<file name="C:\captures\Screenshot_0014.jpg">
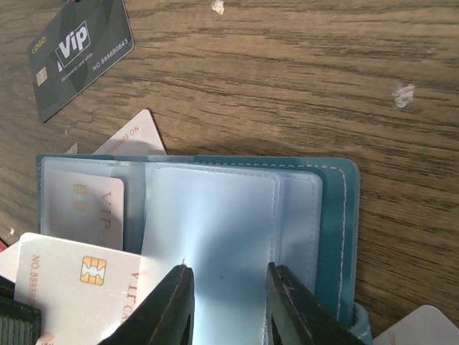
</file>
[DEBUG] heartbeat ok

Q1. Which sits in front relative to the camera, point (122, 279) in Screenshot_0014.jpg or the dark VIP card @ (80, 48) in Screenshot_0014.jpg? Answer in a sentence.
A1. Point (122, 279) in Screenshot_0014.jpg is the nearer one.

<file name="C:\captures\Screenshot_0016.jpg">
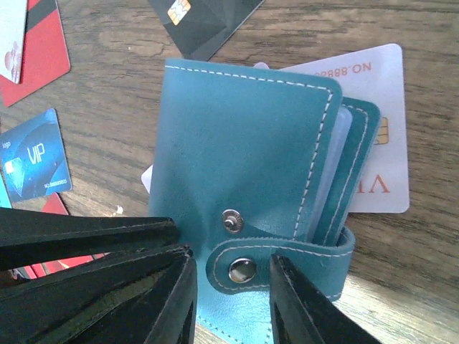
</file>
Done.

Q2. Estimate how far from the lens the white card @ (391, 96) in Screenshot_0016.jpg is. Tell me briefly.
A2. About 0.089 m from the camera.

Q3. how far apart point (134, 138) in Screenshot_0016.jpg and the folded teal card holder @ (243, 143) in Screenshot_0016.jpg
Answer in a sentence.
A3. I get 0.078 m.

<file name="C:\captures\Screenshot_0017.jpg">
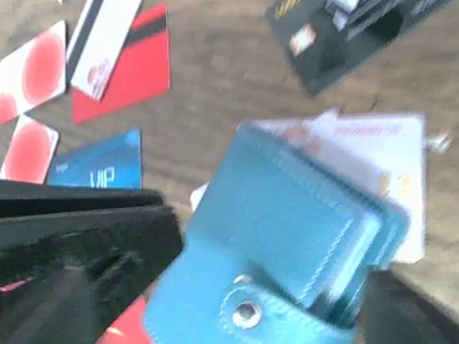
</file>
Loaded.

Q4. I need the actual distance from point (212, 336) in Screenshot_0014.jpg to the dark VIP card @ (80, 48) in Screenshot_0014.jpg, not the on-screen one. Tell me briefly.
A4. Best guess: 0.155 m.

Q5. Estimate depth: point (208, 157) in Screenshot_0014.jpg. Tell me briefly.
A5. About 0.116 m.

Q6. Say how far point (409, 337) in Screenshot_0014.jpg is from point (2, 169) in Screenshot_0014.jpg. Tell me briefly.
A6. Estimated: 0.242 m.

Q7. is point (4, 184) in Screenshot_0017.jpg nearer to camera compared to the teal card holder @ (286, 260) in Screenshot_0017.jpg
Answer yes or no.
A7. Yes.

